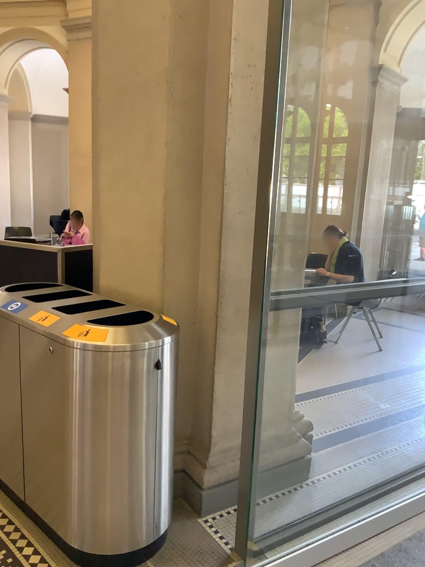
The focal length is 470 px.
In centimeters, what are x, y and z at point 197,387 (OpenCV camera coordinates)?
(-8, 54, 243)

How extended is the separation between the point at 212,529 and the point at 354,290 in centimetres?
129

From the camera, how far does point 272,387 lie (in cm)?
250

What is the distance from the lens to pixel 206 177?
2.23 m

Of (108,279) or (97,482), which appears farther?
(108,279)

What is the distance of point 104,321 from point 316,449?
175cm

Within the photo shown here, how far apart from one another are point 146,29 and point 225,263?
1149 millimetres

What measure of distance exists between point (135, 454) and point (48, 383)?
45 cm

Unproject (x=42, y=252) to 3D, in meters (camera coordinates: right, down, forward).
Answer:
(-1.05, -0.18, 2.90)

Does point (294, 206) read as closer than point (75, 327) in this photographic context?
No

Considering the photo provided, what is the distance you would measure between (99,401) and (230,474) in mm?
920

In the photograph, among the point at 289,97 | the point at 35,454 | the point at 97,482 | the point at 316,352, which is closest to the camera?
the point at 97,482

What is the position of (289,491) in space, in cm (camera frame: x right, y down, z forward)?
(41, 113, 254)

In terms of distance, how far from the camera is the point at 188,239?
7.59 feet

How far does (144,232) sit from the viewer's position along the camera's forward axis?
92.8 inches

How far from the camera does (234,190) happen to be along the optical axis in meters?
2.18

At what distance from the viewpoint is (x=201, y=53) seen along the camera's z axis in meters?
2.16

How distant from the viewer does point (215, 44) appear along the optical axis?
6.88 ft

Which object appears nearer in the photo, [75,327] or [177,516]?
[75,327]

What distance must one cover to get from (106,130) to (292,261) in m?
1.17

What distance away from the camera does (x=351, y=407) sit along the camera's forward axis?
11.8 feet

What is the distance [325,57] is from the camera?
232 centimetres

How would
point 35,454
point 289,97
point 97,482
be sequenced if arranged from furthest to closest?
point 289,97 → point 35,454 → point 97,482
